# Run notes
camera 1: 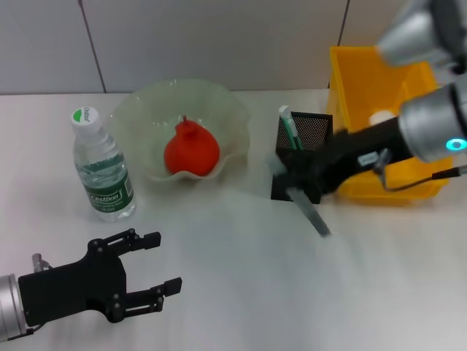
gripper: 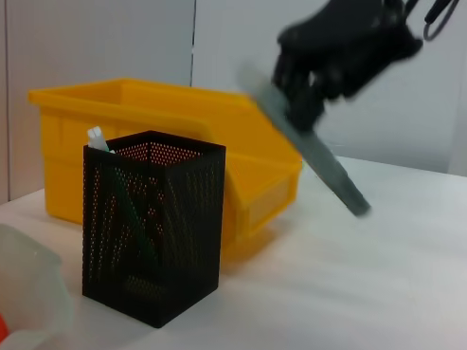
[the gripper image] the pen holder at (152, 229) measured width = 10 cm
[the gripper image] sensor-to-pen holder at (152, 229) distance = 36 cm
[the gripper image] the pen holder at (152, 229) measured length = 14 cm
